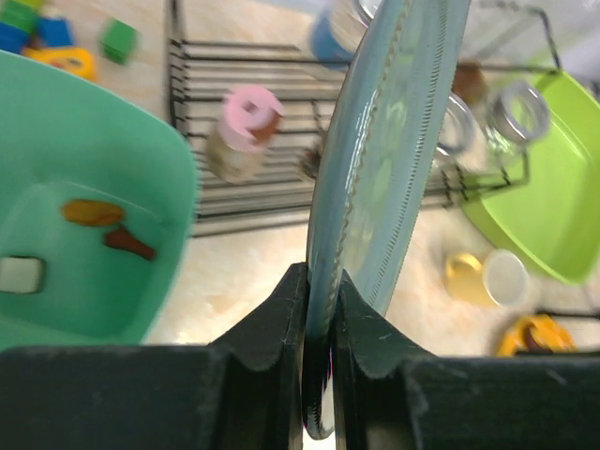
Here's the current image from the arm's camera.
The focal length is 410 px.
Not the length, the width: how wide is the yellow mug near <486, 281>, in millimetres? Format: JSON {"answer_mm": 71}
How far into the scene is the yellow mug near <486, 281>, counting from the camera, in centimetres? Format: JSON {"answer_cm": 56.2}
